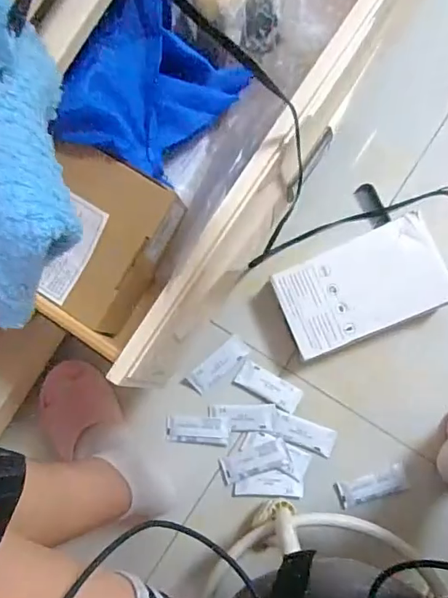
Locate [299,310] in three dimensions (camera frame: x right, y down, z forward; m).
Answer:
(0.097, 0.016, 0.626)

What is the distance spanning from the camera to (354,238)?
0.639m

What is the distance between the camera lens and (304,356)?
2.031 ft

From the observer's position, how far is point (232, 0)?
0.507 metres

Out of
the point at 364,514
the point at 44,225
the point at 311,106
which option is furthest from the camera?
the point at 364,514

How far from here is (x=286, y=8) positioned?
0.512 m

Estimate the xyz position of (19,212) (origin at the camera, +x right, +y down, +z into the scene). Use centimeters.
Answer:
(-6.5, -2.7, 15.6)

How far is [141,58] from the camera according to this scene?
0.496 metres

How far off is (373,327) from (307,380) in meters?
0.115

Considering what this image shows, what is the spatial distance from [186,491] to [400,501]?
0.930ft

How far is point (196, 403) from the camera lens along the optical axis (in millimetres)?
655

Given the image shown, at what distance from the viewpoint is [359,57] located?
1.525 ft

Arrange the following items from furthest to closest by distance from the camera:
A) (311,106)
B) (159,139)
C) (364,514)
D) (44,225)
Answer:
(364,514) > (159,139) > (311,106) > (44,225)

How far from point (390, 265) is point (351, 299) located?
0.218 feet

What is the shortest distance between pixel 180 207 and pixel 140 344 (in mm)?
153

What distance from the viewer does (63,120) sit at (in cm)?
46.1

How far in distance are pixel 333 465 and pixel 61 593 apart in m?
0.370

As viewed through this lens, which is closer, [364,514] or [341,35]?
[341,35]

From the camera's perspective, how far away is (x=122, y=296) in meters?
0.473

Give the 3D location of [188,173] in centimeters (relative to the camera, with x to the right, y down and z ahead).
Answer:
(-3.9, -13.3, 54.1)

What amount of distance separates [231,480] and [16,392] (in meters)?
0.311

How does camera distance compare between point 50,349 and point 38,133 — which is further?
point 50,349

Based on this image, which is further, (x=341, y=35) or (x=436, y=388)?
(x=436, y=388)
